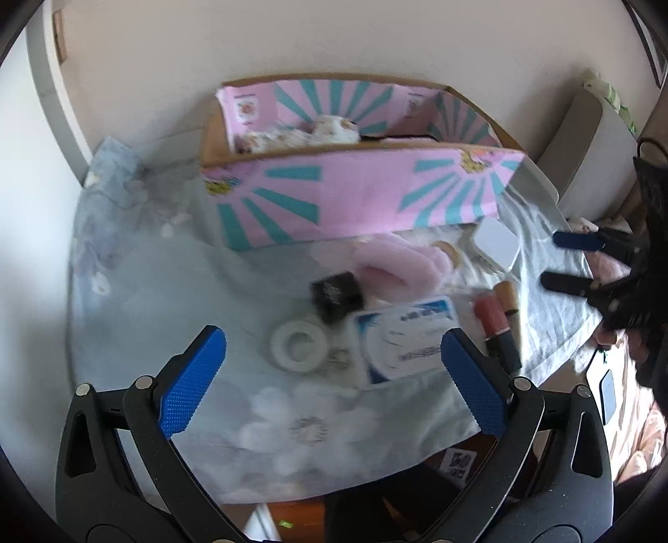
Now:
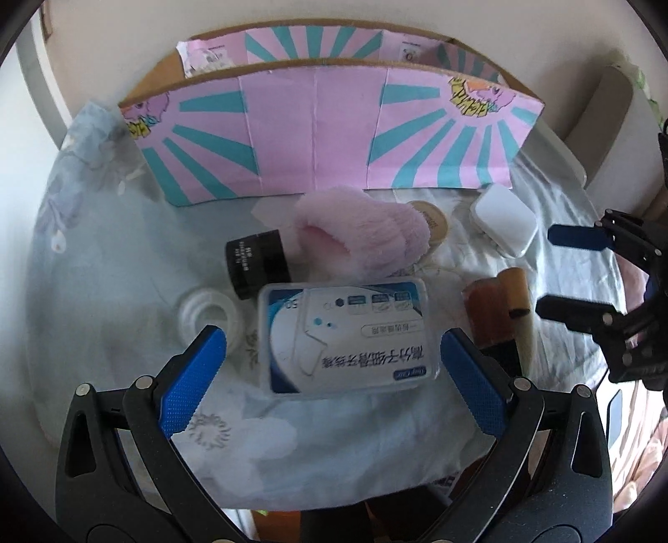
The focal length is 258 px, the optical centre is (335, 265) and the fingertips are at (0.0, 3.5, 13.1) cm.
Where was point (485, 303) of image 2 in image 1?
[488, 308]
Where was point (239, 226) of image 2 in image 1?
[302, 266]
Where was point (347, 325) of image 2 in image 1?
[411, 332]
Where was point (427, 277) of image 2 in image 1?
[448, 294]
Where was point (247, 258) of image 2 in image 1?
[337, 295]
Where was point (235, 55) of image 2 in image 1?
[265, 104]
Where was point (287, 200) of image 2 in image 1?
[338, 243]
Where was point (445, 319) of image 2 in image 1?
[464, 322]
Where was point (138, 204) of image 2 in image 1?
[197, 248]
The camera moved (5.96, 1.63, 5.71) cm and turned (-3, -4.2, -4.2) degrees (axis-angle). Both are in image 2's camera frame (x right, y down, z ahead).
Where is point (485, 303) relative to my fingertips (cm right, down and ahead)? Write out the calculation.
In image 1: (488, 308)
Lens distortion: too large to triangulate
Depth by eye ≈ 14.3 cm
Right of the camera ≈ 9.6 cm
Down from the camera ≈ 2.4 cm
Offset = (right, down, depth) - fingertips = (9.6, 2.4, 14.3) - (0.0, 3.5, 13.1) = (9.6, -1.1, 1.2) cm
If I closed now, would that point be between the fingertips? no
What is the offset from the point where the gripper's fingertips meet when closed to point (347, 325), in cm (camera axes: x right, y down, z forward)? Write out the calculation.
In image 1: (411, 332)
Lens distortion: too large to triangulate
Depth by eye ≈ 12.2 cm
Right of the camera = (x - centre x) × depth / focal length = (347 - 335) × 12.2 / 258 = 0.6 cm
Down from the camera = (y - centre y) × depth / focal length = (325 - 265) × 12.2 / 258 = 2.8 cm
Offset = (right, down, depth) - fingertips = (0.6, 2.8, 12.2) - (0.0, 3.5, 13.1) = (0.6, -0.7, -0.9) cm
If I closed now, would that point be between the fingertips? yes
